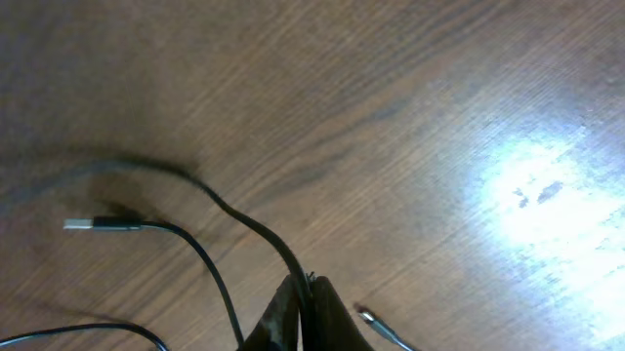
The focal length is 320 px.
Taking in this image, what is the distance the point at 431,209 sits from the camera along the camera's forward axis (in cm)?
17.3

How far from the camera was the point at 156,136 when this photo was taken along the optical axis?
169 mm

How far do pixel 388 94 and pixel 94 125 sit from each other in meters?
0.156

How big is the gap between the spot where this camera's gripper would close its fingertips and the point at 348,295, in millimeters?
102

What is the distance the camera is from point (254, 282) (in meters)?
0.187

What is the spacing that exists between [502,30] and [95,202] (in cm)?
23.2

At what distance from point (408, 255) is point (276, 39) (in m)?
0.136

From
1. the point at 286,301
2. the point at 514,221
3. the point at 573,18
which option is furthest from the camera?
the point at 514,221

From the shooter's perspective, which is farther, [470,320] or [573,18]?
[470,320]

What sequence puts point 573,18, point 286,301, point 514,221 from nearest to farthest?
1. point 286,301
2. point 573,18
3. point 514,221

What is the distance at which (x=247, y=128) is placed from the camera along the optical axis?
0.166 metres

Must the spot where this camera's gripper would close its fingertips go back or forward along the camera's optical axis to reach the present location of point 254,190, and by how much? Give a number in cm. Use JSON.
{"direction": "forward", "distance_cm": 7.9}

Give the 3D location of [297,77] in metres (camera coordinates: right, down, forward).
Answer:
(-0.006, -0.049, 0.159)

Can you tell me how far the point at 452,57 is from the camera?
0.505 ft

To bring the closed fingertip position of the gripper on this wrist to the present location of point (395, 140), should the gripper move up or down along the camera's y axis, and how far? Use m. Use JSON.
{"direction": "up", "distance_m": 0.052}

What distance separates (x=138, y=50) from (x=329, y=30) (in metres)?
0.097

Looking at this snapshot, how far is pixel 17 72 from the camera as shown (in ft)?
0.537

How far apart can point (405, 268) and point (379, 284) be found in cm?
1.8

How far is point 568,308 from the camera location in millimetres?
184

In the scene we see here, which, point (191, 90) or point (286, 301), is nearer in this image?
point (286, 301)

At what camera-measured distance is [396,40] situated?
0.153 meters

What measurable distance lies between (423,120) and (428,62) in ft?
0.092

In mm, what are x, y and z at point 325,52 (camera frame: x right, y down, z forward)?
(8, -60, 156)

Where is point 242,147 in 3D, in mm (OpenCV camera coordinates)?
(-36, -14, 168)

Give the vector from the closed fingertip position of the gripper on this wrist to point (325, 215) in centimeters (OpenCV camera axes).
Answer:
(0.9, -1.2, 8.1)

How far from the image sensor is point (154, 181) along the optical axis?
0.573 feet
